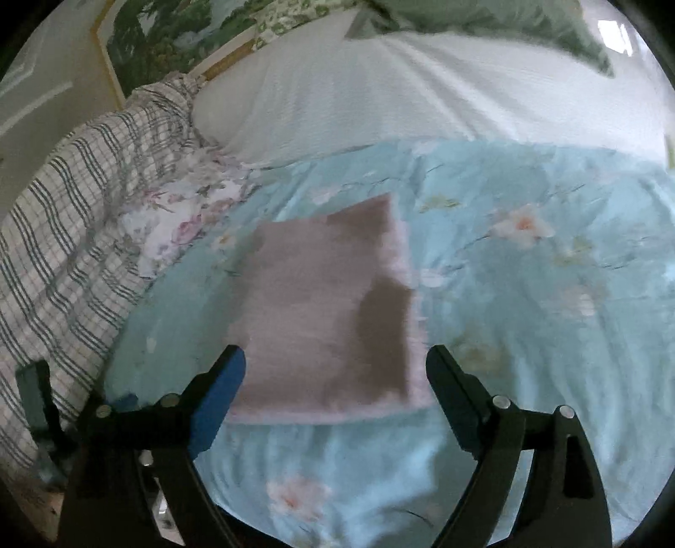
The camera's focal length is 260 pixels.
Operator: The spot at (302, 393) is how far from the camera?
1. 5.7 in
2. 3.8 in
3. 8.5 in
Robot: 3
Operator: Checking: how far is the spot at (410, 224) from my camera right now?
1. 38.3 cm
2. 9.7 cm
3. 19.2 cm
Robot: 1
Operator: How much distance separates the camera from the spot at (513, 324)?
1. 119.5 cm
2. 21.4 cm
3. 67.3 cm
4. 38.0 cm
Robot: 2
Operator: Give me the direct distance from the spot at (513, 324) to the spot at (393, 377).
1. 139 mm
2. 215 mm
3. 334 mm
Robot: 1
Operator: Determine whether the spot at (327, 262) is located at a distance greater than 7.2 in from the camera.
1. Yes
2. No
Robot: 1
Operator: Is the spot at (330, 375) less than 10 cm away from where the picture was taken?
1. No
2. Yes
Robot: 1
